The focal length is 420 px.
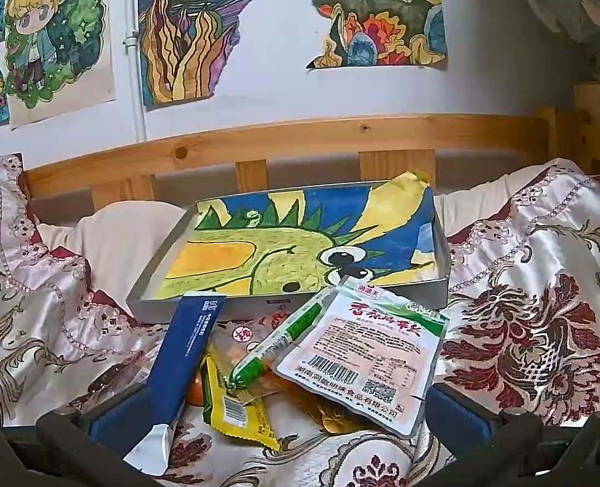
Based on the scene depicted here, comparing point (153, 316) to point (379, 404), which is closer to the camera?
point (379, 404)

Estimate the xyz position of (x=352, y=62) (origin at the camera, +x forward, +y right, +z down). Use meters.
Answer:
(0.645, 0.087, -0.303)

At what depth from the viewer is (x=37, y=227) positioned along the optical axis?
1.925 ft

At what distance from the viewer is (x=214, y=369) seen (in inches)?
12.15

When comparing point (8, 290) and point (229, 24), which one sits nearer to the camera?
point (8, 290)

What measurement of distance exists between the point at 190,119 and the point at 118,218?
0.691 ft

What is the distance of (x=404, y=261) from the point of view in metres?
0.47

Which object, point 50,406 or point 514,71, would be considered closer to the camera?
point 50,406

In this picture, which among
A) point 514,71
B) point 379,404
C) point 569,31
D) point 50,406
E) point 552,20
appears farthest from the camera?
point 514,71

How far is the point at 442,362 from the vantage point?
0.28 m

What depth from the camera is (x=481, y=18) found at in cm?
60.0

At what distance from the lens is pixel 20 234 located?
553 mm

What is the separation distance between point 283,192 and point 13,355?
435 millimetres

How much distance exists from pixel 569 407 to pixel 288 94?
0.60 m

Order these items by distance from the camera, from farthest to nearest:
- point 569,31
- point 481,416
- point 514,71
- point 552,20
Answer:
1. point 514,71
2. point 552,20
3. point 569,31
4. point 481,416

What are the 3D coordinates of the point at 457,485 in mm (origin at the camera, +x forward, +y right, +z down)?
(57, 27, 39)

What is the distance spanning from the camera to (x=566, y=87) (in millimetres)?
613

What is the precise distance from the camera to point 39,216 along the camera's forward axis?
673 millimetres

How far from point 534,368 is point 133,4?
78.9cm

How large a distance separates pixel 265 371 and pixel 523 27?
71.3cm

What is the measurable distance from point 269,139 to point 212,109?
0.443ft

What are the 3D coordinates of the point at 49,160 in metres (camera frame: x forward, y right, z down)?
(0.705, -0.488, -0.176)

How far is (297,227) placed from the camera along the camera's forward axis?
586mm
